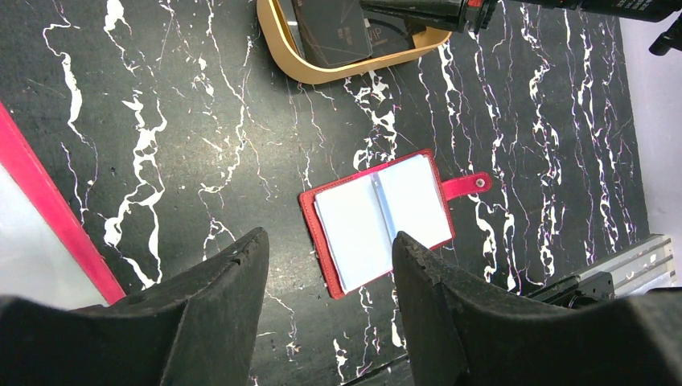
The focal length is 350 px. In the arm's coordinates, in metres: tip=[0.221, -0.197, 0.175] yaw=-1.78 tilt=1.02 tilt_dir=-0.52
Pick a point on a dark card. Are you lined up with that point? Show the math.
Dark card: at (334, 38)
Going straight down, the gripper lands at: (246, 229)
Error right in the image ≈ 0.059 m
Error up in the image ≈ 0.160 m
Image right, in the arm's axes = (cos(yaw), sin(yaw)) = (cos(-1.78), sin(-1.78)) = (-0.208, -0.978)
Image up, in the arm's axes = (-sin(yaw), cos(yaw)) = (0.978, -0.208)
Move = error right × image right + error up × image up = 0.059 × (-0.208, -0.978) + 0.160 × (0.978, -0.208) = (0.144, -0.091) m
Goal = tip + move = (0.221, -0.197) + (0.144, -0.091) = (0.365, -0.288) m
Distance to move = √(0.144² + (-0.091)²) = 0.170 m
Lined up (within 0.02 m)? 0.170 ≥ 0.02, so no
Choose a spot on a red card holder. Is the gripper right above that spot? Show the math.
Red card holder: at (472, 184)
Going straight down, the gripper lands at: (246, 229)
Error right in the image ≈ 0.258 m
Error up in the image ≈ 0.051 m
Image right, in the arm's axes = (cos(yaw), sin(yaw)) = (cos(-1.78), sin(-1.78)) = (-0.208, -0.978)
Image up, in the arm's axes = (-sin(yaw), cos(yaw)) = (0.978, -0.208)
Move = error right × image right + error up × image up = 0.258 × (-0.208, -0.978) + 0.051 × (0.978, -0.208) = (-0.004, -0.263) m
Goal = tip + move = (0.221, -0.197) + (-0.004, -0.263) = (0.217, -0.460) m
Distance to move = √((-0.004)² + (-0.263)²) = 0.263 m
Lined up (within 0.02 m)? 0.263 ≥ 0.02, so no
